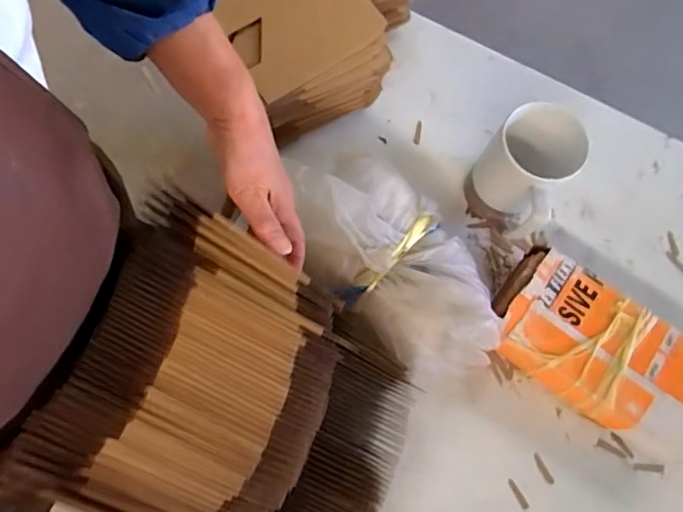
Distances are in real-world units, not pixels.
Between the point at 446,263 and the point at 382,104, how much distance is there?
25.1 cm

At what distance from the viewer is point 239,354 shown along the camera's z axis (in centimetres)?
36.0

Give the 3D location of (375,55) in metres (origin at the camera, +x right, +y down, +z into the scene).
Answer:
(0.038, -0.230, 0.590)

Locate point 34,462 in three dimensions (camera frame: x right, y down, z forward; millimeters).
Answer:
(-202, 136, 323)

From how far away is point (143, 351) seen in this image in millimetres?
353

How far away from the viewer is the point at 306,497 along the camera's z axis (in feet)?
1.39

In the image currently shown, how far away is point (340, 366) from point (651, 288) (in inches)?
16.27

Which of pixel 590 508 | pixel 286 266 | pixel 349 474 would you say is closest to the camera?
pixel 286 266

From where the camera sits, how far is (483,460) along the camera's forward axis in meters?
0.56

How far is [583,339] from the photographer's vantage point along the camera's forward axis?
544 millimetres

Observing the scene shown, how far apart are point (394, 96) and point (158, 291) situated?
431 millimetres

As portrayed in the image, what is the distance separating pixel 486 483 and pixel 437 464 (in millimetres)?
53

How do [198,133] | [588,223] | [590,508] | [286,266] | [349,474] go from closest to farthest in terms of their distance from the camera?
[286,266]
[349,474]
[590,508]
[588,223]
[198,133]

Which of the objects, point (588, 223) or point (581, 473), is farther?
point (588, 223)

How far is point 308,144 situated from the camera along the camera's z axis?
24.61 inches

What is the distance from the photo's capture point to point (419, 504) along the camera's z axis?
54.3 centimetres

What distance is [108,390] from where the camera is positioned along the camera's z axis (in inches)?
13.46

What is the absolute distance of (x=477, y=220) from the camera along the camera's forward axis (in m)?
0.63

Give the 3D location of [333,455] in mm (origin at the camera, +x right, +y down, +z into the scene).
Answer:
(-8, 172, 439)

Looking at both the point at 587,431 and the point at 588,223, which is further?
the point at 588,223

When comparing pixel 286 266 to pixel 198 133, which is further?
pixel 198 133

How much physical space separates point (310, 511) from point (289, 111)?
16.18 inches

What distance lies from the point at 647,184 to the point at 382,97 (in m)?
0.35
